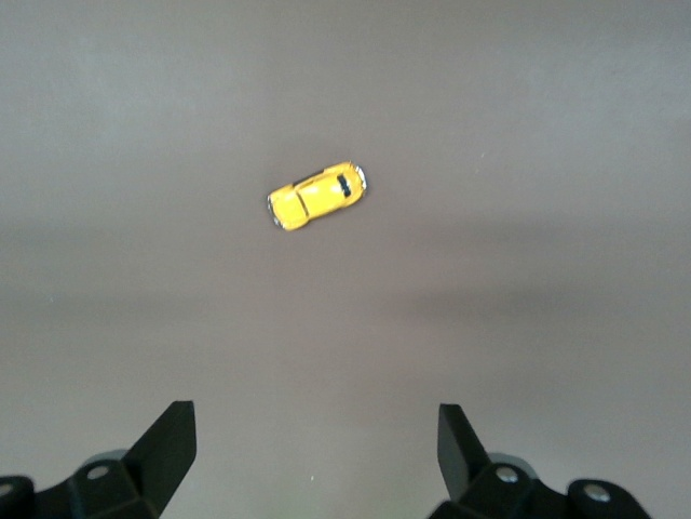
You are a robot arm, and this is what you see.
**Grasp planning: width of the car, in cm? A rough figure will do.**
5cm

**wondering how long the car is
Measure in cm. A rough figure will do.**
11cm

